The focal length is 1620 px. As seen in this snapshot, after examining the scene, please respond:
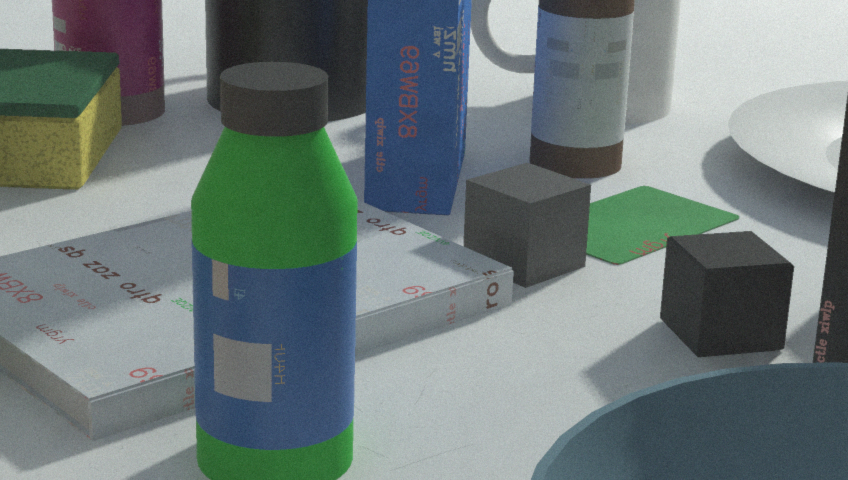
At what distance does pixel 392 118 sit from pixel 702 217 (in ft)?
0.46

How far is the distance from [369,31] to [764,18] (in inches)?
18.46

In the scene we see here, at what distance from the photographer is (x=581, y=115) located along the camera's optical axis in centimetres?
73.7

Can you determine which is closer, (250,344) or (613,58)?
(250,344)

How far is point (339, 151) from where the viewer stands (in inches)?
30.47

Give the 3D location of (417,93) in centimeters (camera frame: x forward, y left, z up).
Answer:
(67.7, 0.3, 6.1)

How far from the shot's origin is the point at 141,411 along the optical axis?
0.51 m

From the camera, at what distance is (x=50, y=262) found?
0.59 metres

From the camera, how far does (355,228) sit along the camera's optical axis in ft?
1.52

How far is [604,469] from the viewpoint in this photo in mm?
420

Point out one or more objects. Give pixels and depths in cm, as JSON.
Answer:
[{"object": "bottle", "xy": [274, 284], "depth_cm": 44.8}, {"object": "block", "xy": [528, 221], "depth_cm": 61.4}]

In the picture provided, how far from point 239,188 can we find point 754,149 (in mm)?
367

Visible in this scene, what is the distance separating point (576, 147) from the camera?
742 millimetres

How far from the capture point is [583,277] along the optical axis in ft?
2.08

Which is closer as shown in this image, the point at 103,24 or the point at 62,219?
the point at 62,219

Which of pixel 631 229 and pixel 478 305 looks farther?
pixel 631 229

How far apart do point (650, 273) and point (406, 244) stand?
0.10 m

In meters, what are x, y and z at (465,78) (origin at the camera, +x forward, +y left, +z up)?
(0.742, -0.019, 0.074)
